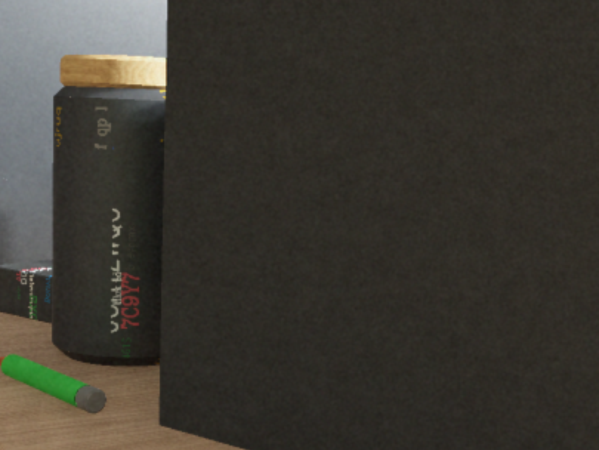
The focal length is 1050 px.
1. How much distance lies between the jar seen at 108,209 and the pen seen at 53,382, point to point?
3.5 inches
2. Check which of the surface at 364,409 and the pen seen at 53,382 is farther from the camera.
the pen seen at 53,382
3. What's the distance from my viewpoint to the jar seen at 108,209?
19.6 inches
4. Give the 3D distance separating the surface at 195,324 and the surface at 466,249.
4.8 inches
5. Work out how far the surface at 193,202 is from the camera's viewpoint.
15.8 inches
